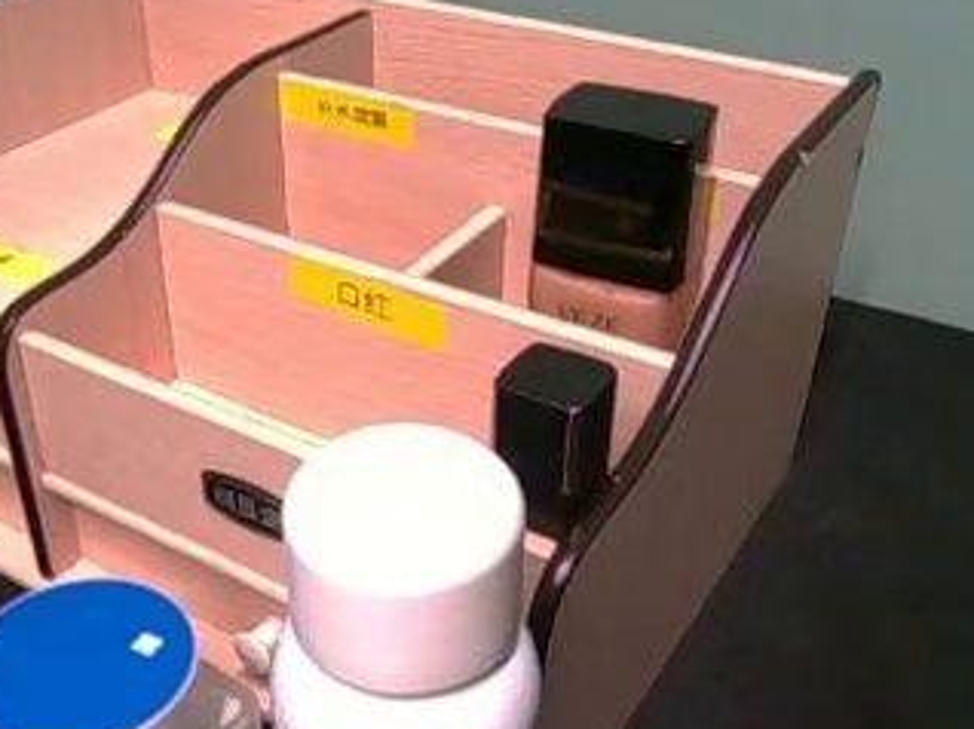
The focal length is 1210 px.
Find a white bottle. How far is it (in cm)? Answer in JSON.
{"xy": [408, 669], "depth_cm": 17.1}
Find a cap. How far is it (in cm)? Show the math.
Pixel: (402, 513)
Endpoints: (402, 424), (402, 693)
Size in pixels = 693 - 424 = 269 px
Actual size: about 4.1 cm
Distance = focal length * actual size / size in pixels = 1210 * 4.1 / 269 = 18.4 cm
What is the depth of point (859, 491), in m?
0.395
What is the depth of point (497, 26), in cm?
38.0
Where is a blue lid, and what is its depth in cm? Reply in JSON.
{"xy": [81, 660], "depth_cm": 27.0}
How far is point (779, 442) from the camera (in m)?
0.375
